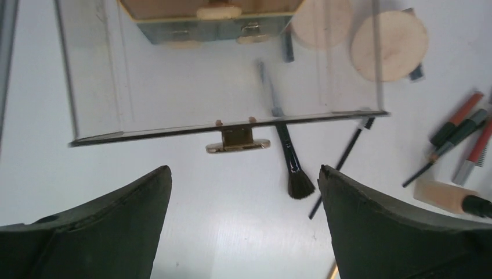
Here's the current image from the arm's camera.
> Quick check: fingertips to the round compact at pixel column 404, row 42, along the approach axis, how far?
about 0.215 m
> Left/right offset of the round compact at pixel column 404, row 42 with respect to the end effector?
right 0.202 m
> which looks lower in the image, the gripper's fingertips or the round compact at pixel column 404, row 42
the gripper's fingertips
